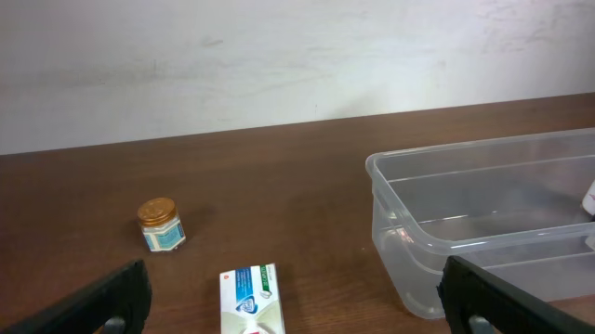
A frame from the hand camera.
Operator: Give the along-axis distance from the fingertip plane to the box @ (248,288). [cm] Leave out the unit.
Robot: 11.4
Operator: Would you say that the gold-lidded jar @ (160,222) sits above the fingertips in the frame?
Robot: yes
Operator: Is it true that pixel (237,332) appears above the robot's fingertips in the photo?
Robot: no
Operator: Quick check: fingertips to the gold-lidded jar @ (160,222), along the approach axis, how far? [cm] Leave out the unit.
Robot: 18.3
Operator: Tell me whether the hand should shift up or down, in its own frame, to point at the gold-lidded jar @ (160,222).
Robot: down
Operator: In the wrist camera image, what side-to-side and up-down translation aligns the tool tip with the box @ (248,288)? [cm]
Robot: left by 4.2; down by 13.2
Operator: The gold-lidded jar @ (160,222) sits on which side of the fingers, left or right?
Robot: left
